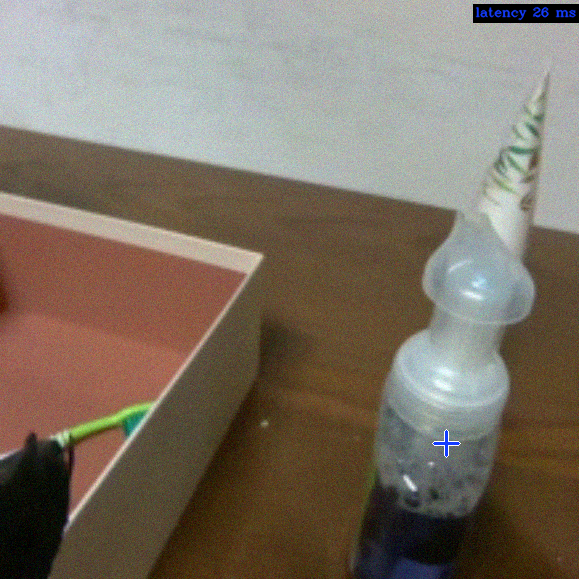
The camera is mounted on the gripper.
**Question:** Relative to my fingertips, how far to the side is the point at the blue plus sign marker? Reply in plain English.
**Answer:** The lateral move that lines the hand up with the point at the blue plus sign marker is 36 mm right.

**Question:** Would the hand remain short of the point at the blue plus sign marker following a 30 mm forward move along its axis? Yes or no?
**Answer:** yes

